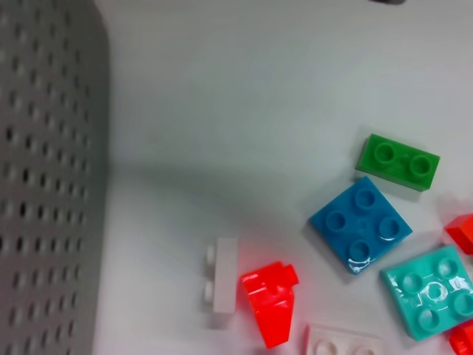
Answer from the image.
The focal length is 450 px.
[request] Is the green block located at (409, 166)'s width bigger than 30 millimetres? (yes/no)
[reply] no
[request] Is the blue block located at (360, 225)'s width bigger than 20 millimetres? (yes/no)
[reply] yes
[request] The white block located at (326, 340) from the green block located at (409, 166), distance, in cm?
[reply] 8.1
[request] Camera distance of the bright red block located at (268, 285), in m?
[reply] 0.188
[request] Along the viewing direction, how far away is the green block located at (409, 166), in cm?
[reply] 19.3
